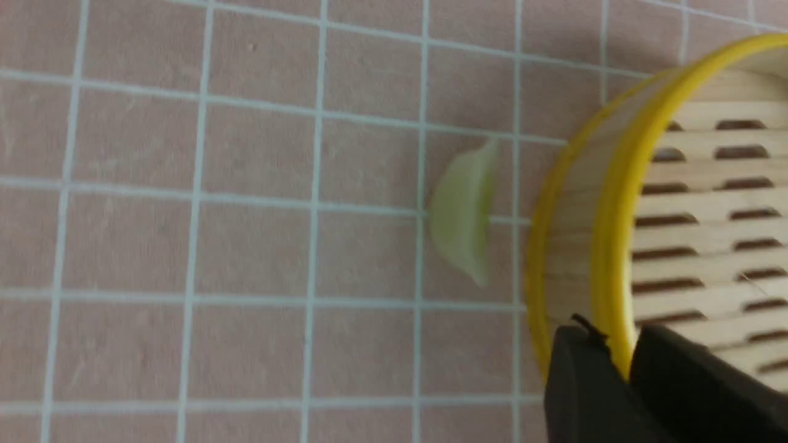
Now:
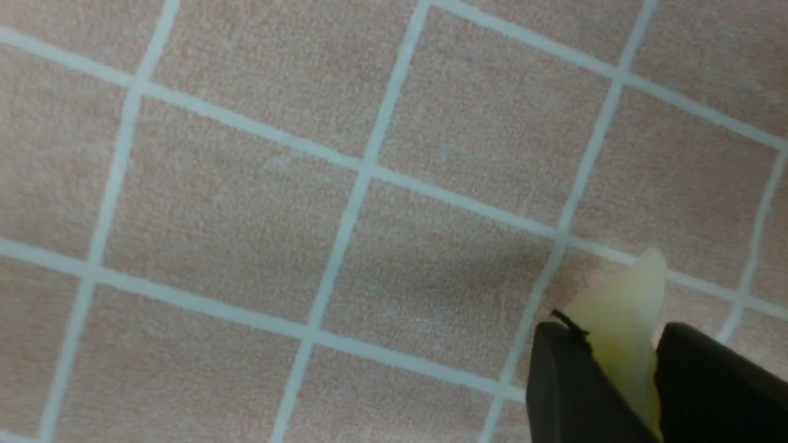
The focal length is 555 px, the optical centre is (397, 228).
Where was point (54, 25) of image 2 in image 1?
out of view
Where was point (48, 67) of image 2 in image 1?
out of view
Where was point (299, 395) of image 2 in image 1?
out of view
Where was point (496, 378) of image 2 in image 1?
out of view
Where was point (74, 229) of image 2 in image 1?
out of view
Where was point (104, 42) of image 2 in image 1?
out of view
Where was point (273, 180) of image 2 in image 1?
out of view
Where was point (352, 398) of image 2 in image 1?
out of view
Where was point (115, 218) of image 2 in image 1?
out of view
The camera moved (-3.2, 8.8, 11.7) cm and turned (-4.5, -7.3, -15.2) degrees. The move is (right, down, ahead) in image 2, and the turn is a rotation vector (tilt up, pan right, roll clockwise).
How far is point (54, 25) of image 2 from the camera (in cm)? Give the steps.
Same point in image 1: out of view, so can't triangulate
Estimated depth ~ 11.4 cm
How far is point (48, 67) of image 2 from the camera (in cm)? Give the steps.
Same point in image 1: out of view, so can't triangulate
Estimated depth ~ 11.5 cm
